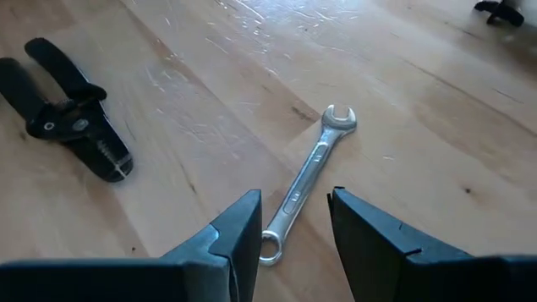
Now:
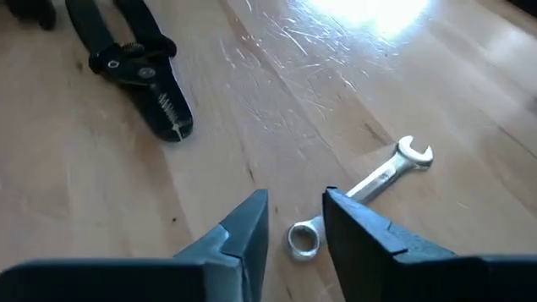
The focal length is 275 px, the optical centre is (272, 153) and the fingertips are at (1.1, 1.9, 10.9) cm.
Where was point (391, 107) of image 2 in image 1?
[315, 81]
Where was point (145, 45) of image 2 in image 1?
[75, 98]
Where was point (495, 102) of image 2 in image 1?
[419, 47]
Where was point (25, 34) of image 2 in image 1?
out of view
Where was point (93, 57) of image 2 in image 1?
[29, 125]
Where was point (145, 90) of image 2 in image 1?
[84, 140]
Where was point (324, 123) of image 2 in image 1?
[253, 119]
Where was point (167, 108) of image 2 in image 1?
[107, 152]
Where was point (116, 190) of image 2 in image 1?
[79, 238]
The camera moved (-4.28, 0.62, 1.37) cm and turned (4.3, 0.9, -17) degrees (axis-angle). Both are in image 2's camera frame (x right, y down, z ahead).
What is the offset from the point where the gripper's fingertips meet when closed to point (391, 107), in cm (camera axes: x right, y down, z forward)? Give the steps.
Match in image 1: (315, 81)
Lens distortion: small
With the camera's turn undone = (315, 81) rotated by (-4.3, -0.9, 17) degrees = (326, 117)
Parallax in x = 326 - 391 = -65 px
Pixels from centre = 326 - 272 = 54 px
Depth = (focal length * move right - pixels from centre * move ahead) / parallax = (275 * (-4.28) - 54 * 1.37) / (-65) = (-1177 - 73.98) / (-65) = -1250.98 / (-65) = 19.2 cm
Right of the camera = (x - centre x) * depth / focal length = (391 - 272) * 19.2 / 275 = 8.3 cm
Down from the camera = (y - centre y) * depth / focal length = (107 - 153) * 19.2 / 275 = -3.2 cm
From the fingertips = (right, down, depth) - fingertips = (8.3, -3.2, 19.2) - (1.1, 1.9, 10.9) = (7.2, -5.1, 8.3) cm
Would the fingertips close on that exact spot? no
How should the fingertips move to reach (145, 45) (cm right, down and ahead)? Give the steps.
Match in image 1: (75, 98)
Lens distortion: small
With the camera's turn undone = (75, 98) rotated by (-4.3, -0.9, 17) degrees = (94, 63)
Parallax in x = 94 - 145 = -51 px
Pixels from centre = 94 - 272 = -178 px
Depth = (focal length * move right - pixels from centre * move ahead) / parallax = (275 * (-4.28) - (-178) * 1.37) / (-51) = (-1177 - (-243.86)) / (-51) = -933.14 / (-51) = 18.3 cm
Right of the camera = (x - centre x) * depth / focal length = (145 - 272) * 18.3 / 275 = -8.5 cm
Down from the camera = (y - centre y) * depth / focal length = (45 - 153) * 18.3 / 275 = -7.2 cm
From the fingertips = (right, down, depth) - fingertips = (-8.5, -7.2, 18.3) - (1.1, 1.9, 10.9) = (-9.6, -9.1, 7.4) cm
Would the fingertips close on that exact spot? no
